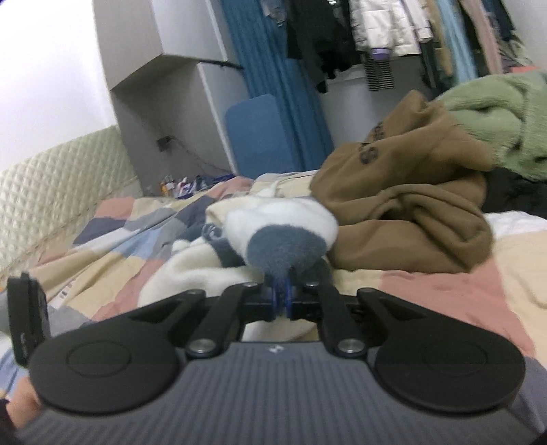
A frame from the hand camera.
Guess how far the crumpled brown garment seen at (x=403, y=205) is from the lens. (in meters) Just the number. 0.400
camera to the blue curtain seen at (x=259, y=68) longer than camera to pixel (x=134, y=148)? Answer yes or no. Yes
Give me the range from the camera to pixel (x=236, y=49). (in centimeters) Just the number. 205.0
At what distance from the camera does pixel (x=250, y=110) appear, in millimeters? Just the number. 1567
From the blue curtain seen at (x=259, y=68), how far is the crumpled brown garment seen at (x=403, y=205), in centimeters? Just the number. 223.4
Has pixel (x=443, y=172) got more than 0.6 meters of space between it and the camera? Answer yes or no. No
